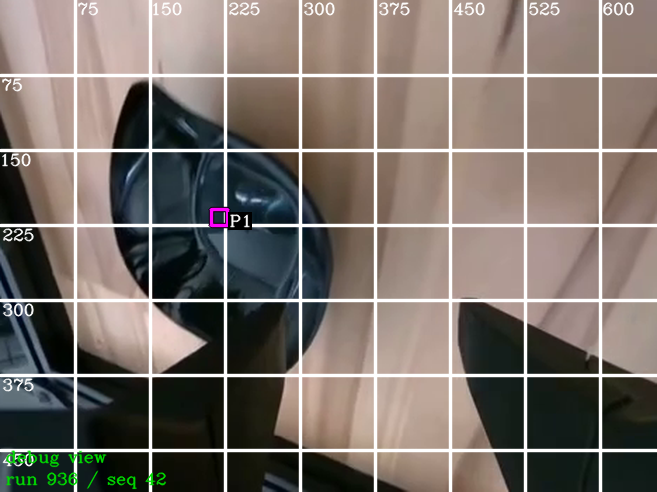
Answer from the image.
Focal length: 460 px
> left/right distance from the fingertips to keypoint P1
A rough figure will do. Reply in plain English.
I need to move sideways to line up with keypoint P1, and the move is 49 millimetres left.
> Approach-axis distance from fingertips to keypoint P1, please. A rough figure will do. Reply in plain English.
Along where the gripper points, the separation between its tips and keypoint P1 is 49 millimetres.
